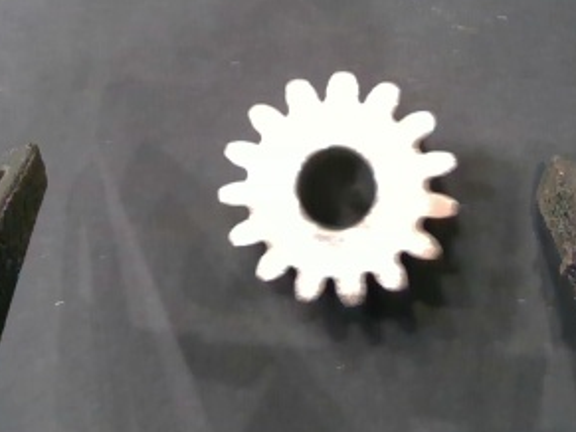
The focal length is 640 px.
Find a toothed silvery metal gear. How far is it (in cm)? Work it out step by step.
Location: (339, 133)
Opposite edges: (249, 211), (454, 158)
Size in pixels = √((454 − 249)² + (211 − 158)²) = 212 px
Real size ≈ 3.7 cm
Distance from the camera = focal length × real size ÷ size in pixels = 640 × 3.7 ÷ 212 = 11.2 cm
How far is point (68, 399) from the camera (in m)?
0.151
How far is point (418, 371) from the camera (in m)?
0.138
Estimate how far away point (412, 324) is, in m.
0.139
